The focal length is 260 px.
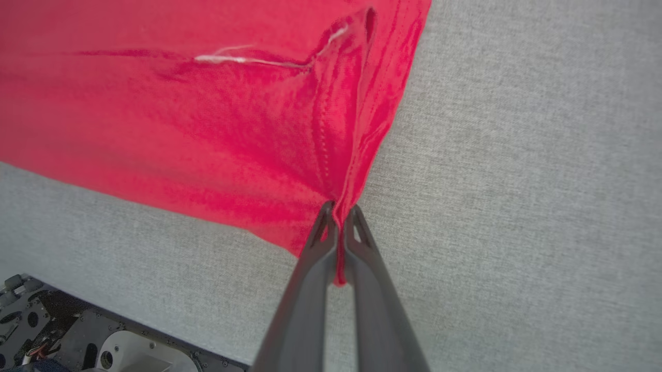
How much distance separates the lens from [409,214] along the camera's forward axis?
132mm

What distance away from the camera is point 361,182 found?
12.9 centimetres

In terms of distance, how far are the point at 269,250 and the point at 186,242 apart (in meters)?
0.05

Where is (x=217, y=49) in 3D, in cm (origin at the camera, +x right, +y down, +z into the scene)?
(-6.0, -7.3, 13.5)

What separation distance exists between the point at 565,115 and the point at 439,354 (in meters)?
0.14

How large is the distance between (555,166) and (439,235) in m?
0.07

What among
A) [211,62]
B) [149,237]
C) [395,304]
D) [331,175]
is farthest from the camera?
[149,237]

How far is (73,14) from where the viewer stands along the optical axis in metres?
0.15

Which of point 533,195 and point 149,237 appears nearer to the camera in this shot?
point 533,195

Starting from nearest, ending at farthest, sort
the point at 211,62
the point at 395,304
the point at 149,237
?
1. the point at 395,304
2. the point at 211,62
3. the point at 149,237

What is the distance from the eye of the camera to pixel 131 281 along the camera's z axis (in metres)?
0.16

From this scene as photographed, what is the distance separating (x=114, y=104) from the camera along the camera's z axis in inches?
5.82

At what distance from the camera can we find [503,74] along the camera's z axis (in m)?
0.13

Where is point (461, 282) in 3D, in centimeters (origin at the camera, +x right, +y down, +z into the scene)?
(6.7, 5.0, 12.9)

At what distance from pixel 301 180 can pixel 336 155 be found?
0.096ft

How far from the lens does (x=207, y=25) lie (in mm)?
139

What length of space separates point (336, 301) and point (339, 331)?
0.066ft

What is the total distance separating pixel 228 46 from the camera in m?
0.14

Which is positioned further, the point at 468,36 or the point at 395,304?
the point at 468,36

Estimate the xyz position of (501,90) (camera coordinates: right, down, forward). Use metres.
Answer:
(0.089, -0.049, 0.129)

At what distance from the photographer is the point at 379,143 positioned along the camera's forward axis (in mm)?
130

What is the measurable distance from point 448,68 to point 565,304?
0.440 feet

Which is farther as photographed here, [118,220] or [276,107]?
[118,220]
